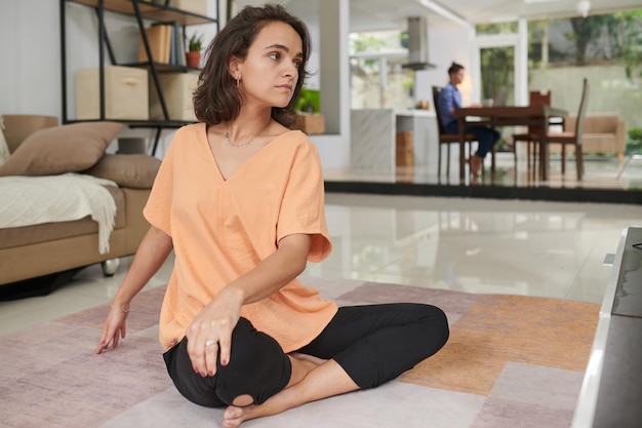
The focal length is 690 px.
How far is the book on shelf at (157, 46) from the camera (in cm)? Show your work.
Edges: (158, 25), (158, 63)
True size ≈ 26.6 cm
Size in pixels = 63 − 25 = 38 px
Depth = focal length × true size / size in pixels = 690 × 26.6 / 38 = 483.0 cm
